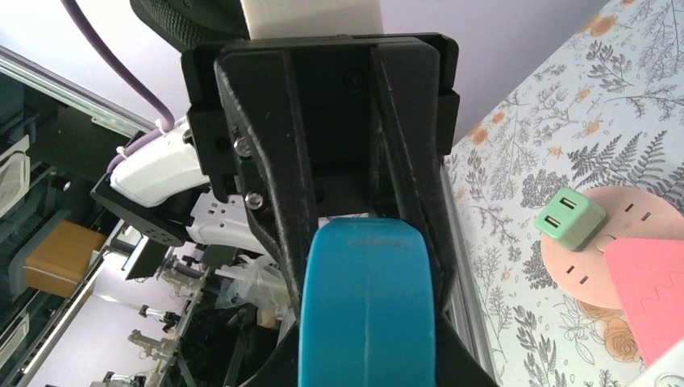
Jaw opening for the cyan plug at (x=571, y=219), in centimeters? Close to 4.5 cm.
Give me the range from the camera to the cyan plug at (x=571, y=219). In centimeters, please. 26.0 cm from the camera.
